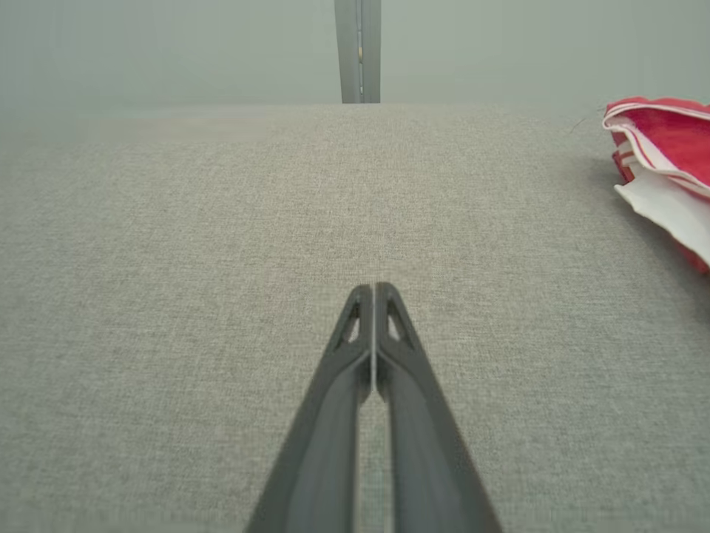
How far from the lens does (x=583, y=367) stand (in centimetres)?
16.3

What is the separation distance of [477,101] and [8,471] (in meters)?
0.762

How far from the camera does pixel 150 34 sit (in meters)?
0.634

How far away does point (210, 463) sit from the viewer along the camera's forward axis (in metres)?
0.144

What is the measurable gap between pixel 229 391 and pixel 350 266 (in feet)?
0.292

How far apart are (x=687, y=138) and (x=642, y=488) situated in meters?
0.208

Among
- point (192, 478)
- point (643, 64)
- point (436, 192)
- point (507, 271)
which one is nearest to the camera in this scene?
point (192, 478)

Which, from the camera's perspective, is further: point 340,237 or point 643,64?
point 643,64

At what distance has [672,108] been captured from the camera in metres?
0.215

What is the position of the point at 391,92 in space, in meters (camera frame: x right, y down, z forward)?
(0.070, -0.330, 0.685)

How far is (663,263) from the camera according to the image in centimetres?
20.3

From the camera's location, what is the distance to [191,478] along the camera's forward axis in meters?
0.141

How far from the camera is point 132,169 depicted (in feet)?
0.975

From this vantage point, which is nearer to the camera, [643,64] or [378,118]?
[378,118]

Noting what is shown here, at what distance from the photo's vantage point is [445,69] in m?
0.648

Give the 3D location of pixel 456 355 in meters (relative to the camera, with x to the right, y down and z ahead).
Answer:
(0.047, 0.041, 0.169)

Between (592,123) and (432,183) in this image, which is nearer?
(432,183)

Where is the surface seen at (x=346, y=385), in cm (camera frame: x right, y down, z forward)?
(-0.2, 2.3, 7.2)

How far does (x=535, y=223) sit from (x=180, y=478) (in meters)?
0.230

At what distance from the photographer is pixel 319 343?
174mm

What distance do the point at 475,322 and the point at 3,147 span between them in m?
0.478

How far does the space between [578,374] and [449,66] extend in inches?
25.08

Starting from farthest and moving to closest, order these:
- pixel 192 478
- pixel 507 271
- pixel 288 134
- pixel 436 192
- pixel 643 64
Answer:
pixel 643 64
pixel 288 134
pixel 436 192
pixel 507 271
pixel 192 478
